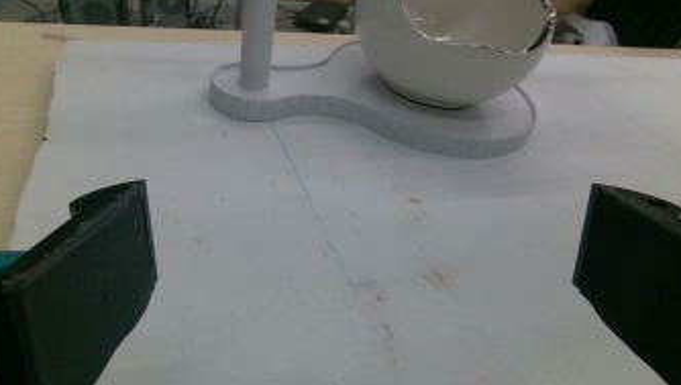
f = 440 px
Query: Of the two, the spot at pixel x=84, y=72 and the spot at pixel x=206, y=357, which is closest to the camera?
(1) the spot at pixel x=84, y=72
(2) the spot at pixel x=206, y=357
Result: 2
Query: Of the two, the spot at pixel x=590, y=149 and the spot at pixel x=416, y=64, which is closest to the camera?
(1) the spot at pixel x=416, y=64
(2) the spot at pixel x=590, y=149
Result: 1
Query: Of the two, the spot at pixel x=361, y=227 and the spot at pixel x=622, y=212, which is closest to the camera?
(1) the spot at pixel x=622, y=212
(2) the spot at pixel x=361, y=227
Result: 1
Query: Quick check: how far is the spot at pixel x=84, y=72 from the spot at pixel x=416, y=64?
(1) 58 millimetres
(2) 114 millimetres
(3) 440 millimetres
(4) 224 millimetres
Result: 4
